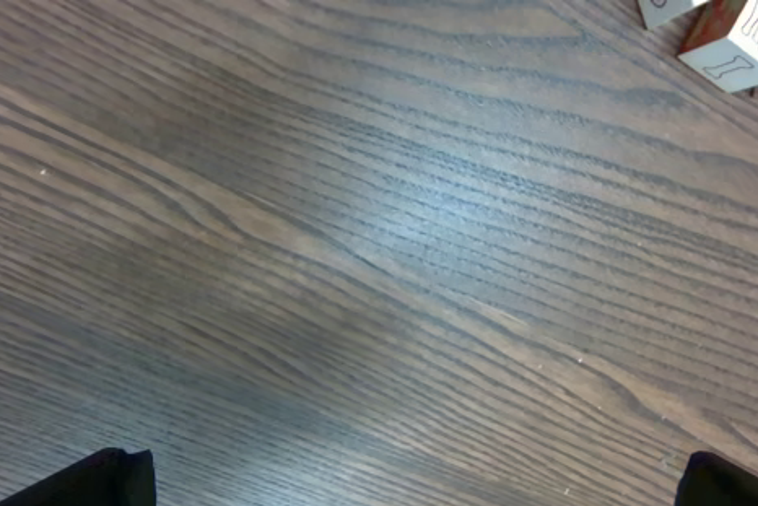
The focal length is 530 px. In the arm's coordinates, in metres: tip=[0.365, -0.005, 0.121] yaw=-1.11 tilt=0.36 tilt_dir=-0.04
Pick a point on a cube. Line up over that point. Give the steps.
Cube: at (742, 47)
Where the gripper would land: (338, 330)
Offset right in the image ≈ 0.152 m
Offset up in the image ≈ 0.113 m
Image right, in the arm's axes = (cos(yaw), sin(yaw)) = (cos(-1.11), sin(-1.11)) = (0.445, -0.896)
Image up, in the arm's axes = (-sin(yaw), cos(yaw)) = (0.896, 0.445)
Move = offset right × image right + offset up × image up = 0.152 × (0.445, -0.896) + 0.113 × (0.896, 0.445) = (0.169, -0.086) m
Goal = tip + move = (0.365, -0.005) + (0.169, -0.086) = (0.534, -0.091) m
Distance to move = √(0.169² + (-0.086)²) = 0.190 m
Lined up already (within 0.02 m)? 0.190 ≥ 0.02, so no
